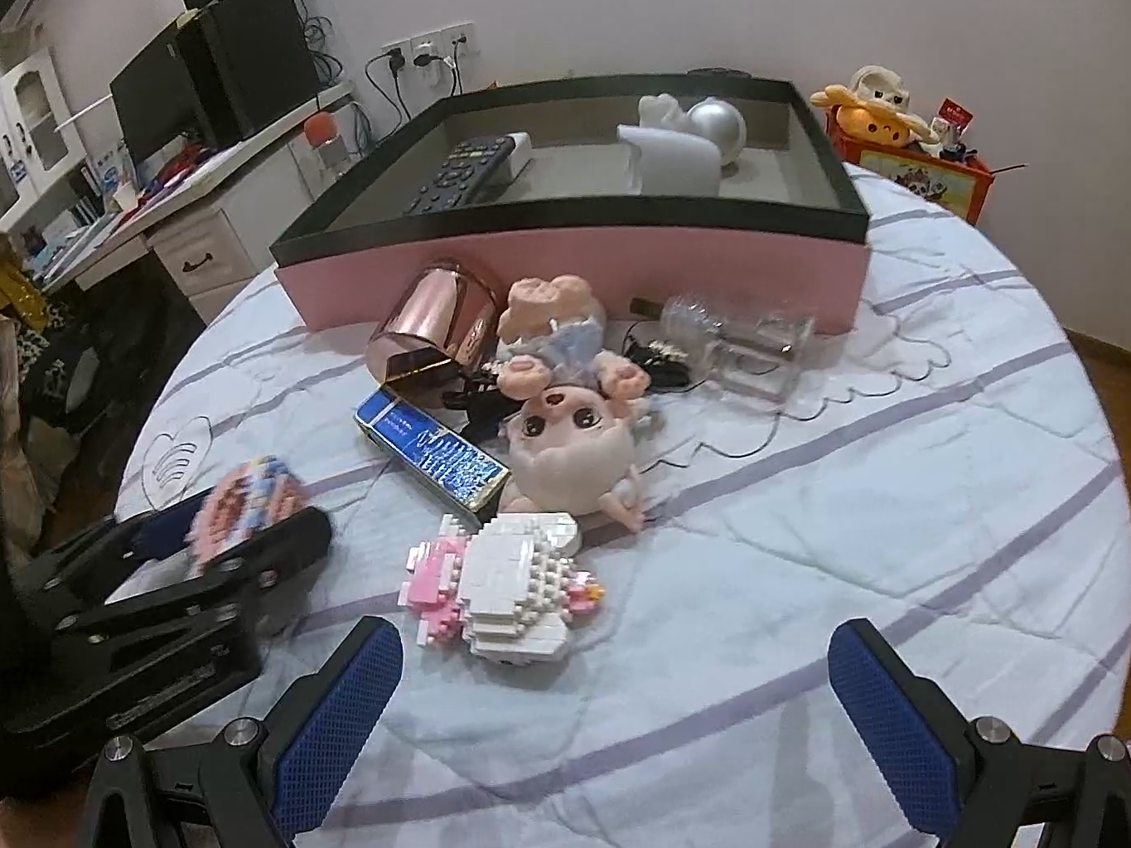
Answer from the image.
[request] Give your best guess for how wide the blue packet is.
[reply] Looks like 0.021m.
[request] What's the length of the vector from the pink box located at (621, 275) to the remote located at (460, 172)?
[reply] 0.157m
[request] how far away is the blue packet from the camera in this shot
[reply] Maybe 0.173m.
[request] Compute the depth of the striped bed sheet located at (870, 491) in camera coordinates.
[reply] 0.157m or so.
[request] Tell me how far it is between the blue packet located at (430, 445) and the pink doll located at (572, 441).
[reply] 0.059m or so.
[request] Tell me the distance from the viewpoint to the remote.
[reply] Looks like 0.261m.
